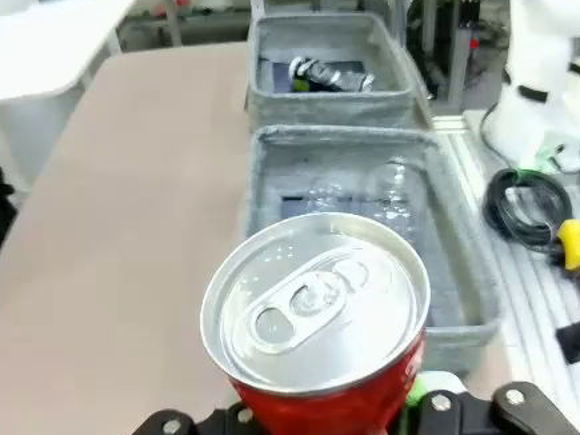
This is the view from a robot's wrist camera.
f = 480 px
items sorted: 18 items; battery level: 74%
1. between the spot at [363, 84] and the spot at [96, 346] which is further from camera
The spot at [363, 84]
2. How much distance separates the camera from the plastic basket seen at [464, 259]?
0.449 m
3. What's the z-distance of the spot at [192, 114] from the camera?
0.750 m
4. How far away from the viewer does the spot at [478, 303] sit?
0.412 m
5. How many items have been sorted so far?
18 items have been sorted so far.
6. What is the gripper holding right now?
It is holding a red drink can with a silver top.
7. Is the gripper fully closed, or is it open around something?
Partly open, around an object.
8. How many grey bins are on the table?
There are two grey bins.
